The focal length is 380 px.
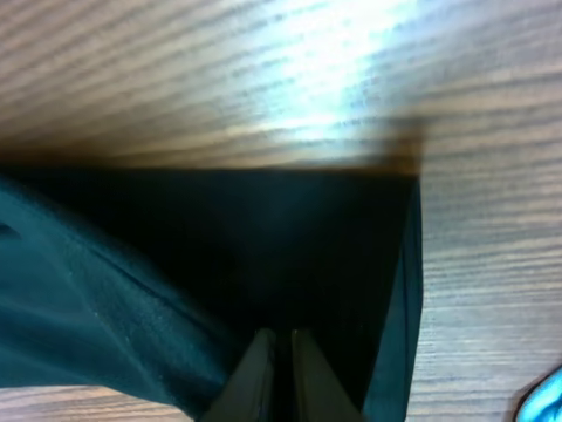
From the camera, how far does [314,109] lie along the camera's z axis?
183 millimetres

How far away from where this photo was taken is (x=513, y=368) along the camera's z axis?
20.7 centimetres

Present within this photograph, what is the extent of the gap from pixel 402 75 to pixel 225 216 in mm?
117

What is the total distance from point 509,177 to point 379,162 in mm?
58

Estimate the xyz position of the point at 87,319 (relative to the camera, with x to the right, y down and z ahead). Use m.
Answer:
(-0.135, 0.075, 0.263)

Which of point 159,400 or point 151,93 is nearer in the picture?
point 151,93

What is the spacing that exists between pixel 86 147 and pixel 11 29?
7.3 centimetres

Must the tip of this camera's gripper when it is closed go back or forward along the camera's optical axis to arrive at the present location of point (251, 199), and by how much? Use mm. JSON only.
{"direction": "forward", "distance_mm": 114}

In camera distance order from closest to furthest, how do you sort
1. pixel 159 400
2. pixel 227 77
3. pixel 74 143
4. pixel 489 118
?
pixel 489 118, pixel 227 77, pixel 74 143, pixel 159 400

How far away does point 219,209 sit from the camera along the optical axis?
0.217 meters

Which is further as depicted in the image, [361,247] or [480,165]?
[361,247]

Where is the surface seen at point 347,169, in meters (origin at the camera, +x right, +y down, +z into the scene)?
(0.033, -0.021, 0.190)

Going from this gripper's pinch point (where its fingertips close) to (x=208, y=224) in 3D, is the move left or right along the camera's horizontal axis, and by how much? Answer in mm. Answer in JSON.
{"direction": "left", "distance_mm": 42}

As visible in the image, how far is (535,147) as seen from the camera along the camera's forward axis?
165mm

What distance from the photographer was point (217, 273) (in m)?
0.233

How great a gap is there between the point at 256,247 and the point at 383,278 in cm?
7.2

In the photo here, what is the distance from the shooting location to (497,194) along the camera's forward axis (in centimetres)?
17.6

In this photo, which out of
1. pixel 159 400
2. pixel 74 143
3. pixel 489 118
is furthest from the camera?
pixel 159 400

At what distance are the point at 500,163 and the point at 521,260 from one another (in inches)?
2.02

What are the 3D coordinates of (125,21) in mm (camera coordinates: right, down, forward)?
(-79, -96, 191)

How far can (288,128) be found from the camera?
19.0cm

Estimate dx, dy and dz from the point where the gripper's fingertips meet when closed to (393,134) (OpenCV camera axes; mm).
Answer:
(53, -70, 83)

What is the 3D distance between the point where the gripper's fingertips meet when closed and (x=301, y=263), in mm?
120

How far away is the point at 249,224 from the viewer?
8.47 inches

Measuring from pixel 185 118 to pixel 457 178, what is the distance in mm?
140

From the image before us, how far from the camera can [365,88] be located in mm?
174

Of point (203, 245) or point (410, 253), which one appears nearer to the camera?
point (410, 253)
